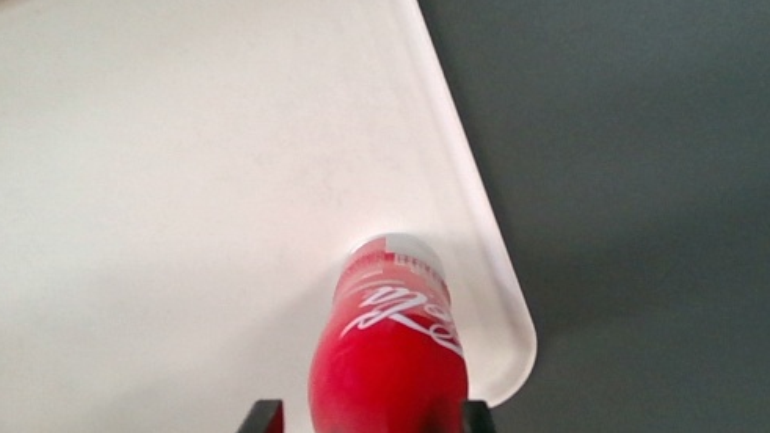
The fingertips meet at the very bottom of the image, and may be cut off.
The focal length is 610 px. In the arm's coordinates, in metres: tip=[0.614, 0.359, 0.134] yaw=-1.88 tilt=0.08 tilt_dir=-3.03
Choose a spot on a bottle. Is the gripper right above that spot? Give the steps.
Bottle: pixel (385, 356)
Spot straight below the gripper: (362, 431)
Offset right in the image ≈ 0.006 m
Offset up in the image ≈ 0.015 m
Image right, in the arm's axes = (cos(yaw), sin(yaw)) = (cos(-1.88), sin(-1.88)) = (-0.304, -0.953)
Image up, in the arm's axes = (-sin(yaw), cos(yaw)) = (0.953, -0.304)
Move = offset right × image right + offset up × image up = 0.006 × (-0.304, -0.953) + 0.015 × (0.953, -0.304) = (0.012, -0.010) m
Goal = tip + move = (0.614, 0.359) + (0.012, -0.010) = (0.626, 0.349) m
Distance to move = √(0.012² + (-0.010)²) = 0.016 m
Lined up (within 0.02 m)? 0.016 < 0.02, so yes
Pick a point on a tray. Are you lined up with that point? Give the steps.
Tray: pixel (129, 160)
Spot straight below the gripper: (362, 431)
Offset right in the image ≈ -0.108 m
Offset up in the image ≈ 0.060 m
Image right, in the arm's axes = (cos(yaw), sin(yaw)) = (cos(-1.88), sin(-1.88)) = (-0.304, -0.953)
Image up, in the arm's axes = (-sin(yaw), cos(yaw)) = (0.953, -0.304)
Move = offset right × image right + offset up × image up = -0.108 × (-0.304, -0.953) + 0.060 × (0.953, -0.304) = (0.090, 0.085) m
Goal = tip + move = (0.614, 0.359) + (0.090, 0.085) = (0.704, 0.444) m
Distance to move = √(0.090² + 0.085²) = 0.124 m
Lined up (within 0.02 m)? 0.124 ≥ 0.02, so no
